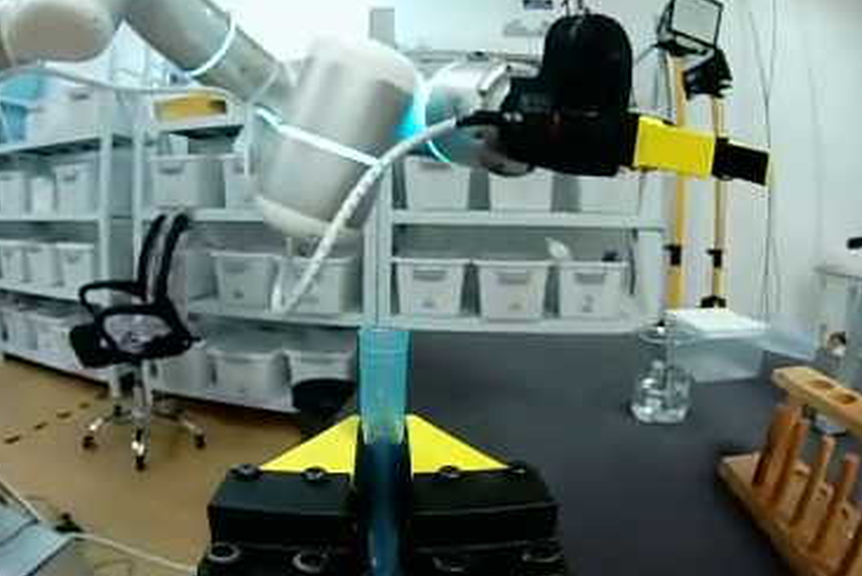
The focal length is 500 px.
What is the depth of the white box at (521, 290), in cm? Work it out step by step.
Actual size ≈ 25.4 cm
Edges: (480, 290), (546, 290)
Apparent size = 546 − 480 = 66 px
Depth = focal length × actual size ÷ apparent size = 500 × 25.4 ÷ 66 = 192.4 cm
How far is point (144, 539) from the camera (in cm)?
115.0
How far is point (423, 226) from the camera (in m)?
2.283
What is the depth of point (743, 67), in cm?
206.1
